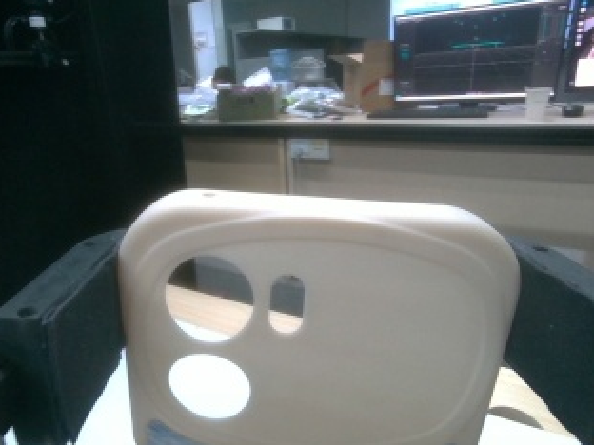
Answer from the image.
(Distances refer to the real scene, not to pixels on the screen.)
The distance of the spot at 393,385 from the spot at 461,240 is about 3 centimetres.
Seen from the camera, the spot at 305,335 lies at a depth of 9 centimetres.
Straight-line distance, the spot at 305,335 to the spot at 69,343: 4 centimetres.
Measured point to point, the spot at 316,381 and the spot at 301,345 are 1 centimetre apart.
